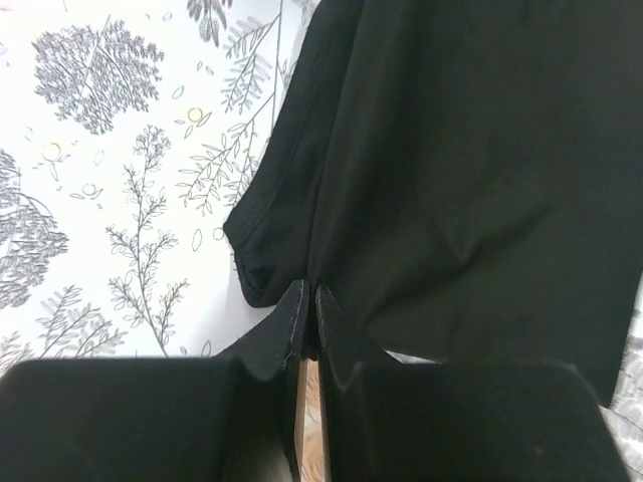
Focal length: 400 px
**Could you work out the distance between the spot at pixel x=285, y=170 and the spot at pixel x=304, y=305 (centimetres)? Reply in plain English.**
Looks like 8.6 cm.

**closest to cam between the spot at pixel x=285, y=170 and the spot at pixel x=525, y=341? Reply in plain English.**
Should be the spot at pixel x=285, y=170.

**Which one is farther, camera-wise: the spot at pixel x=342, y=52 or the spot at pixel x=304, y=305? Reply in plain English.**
That would be the spot at pixel x=342, y=52.

